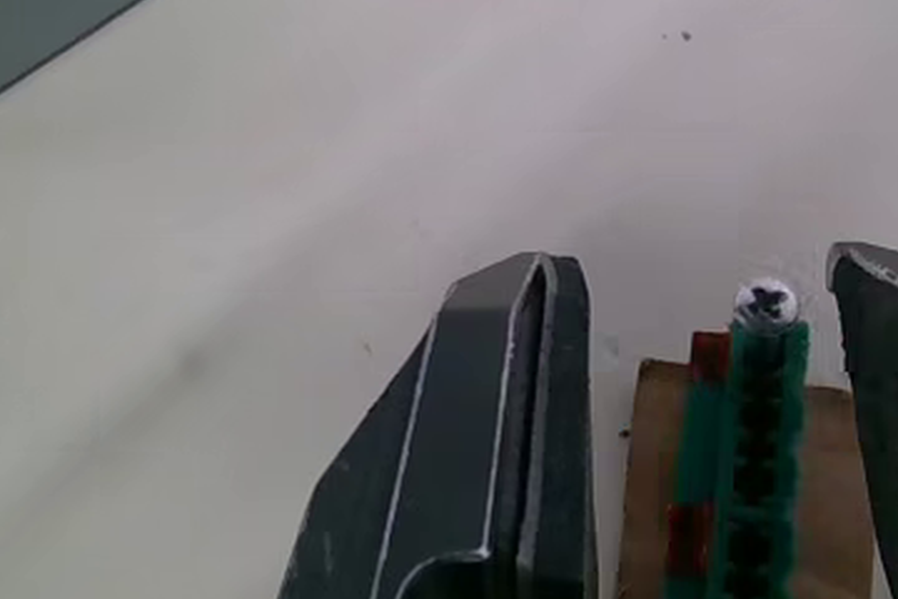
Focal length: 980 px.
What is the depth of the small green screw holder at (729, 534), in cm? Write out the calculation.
Physical span ≈ 1.3 cm
Opposite edges: (665, 531), (794, 538)
Span in pixels = √((794 - 665)² + (538 - 531)²) = 129 px
Distance from the camera = focal length · physical span / span in pixels = 980 · 1.3 / 129 = 9.9 cm
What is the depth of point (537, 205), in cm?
12.7
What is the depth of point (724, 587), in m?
0.090
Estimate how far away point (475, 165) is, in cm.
13.1
